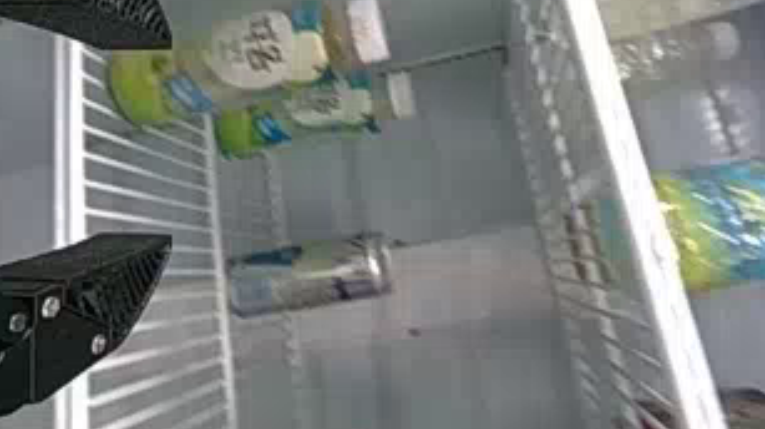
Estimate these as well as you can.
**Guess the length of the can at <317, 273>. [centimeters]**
13.0 cm.

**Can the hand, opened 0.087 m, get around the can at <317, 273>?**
Yes.

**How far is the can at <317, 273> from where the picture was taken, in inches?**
16.8 in.

